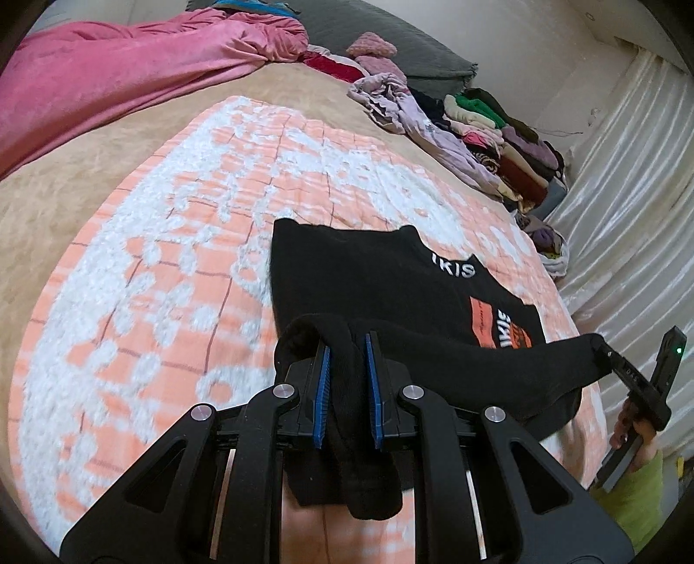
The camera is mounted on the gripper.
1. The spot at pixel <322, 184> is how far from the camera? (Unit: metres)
0.338 meters
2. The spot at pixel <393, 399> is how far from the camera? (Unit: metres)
0.073 meters
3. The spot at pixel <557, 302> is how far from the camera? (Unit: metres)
0.550 meters
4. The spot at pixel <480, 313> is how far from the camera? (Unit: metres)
0.293 meters
